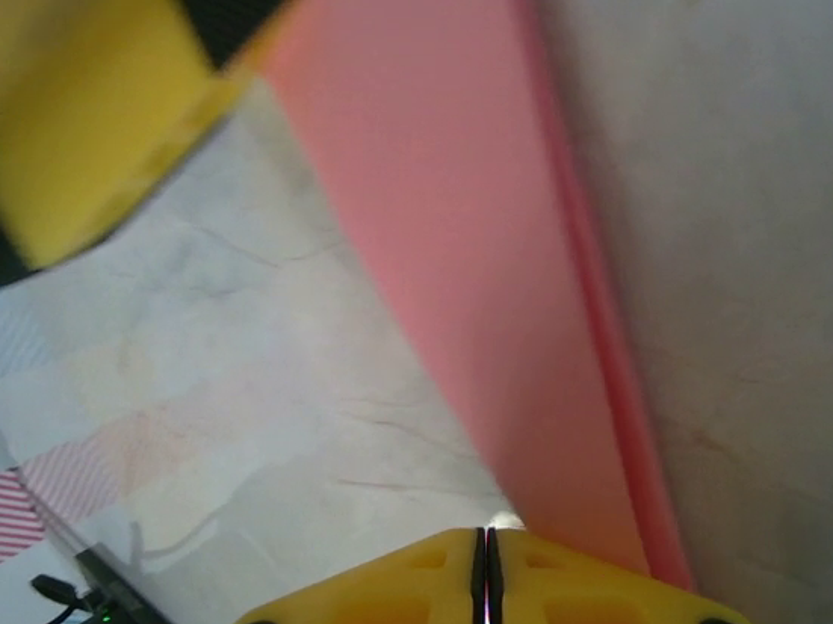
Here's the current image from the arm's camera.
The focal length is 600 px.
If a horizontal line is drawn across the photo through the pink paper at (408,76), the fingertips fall below it.
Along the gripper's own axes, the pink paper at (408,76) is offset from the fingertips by 10 millimeters left, 69 millimeters up and 16 millimeters forward.
